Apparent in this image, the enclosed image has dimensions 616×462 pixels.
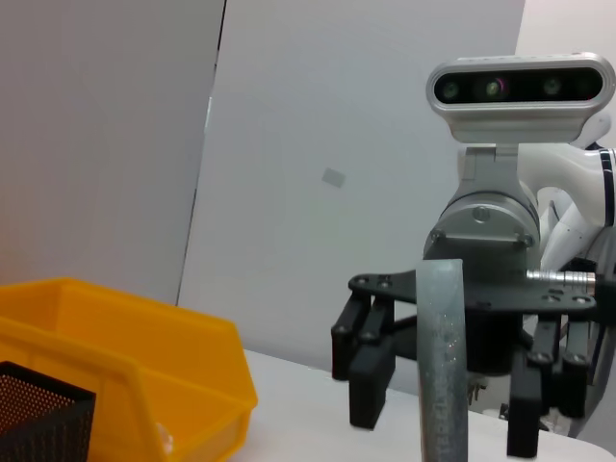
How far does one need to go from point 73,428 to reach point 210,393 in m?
0.187

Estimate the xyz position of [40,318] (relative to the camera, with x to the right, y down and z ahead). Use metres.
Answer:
(-0.235, 0.076, 0.533)

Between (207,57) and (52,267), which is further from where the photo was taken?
(207,57)

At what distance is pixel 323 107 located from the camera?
0.826 meters

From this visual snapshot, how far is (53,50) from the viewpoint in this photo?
530 millimetres

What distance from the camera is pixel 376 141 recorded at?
0.817 metres

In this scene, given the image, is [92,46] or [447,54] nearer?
[92,46]

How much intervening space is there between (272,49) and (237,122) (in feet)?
0.374

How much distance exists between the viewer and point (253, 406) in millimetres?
491

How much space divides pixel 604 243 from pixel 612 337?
11.92 inches

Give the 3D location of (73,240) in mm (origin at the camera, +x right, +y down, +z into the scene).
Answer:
(-236, 7, 610)

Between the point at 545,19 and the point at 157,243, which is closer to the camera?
the point at 157,243

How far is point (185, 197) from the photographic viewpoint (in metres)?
0.835

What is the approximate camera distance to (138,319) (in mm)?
531

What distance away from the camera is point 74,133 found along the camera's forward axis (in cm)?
58.0

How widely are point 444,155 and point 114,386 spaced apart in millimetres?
564

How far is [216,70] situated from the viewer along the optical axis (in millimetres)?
845

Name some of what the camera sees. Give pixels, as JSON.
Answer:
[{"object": "grey bar", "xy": [443, 366]}]
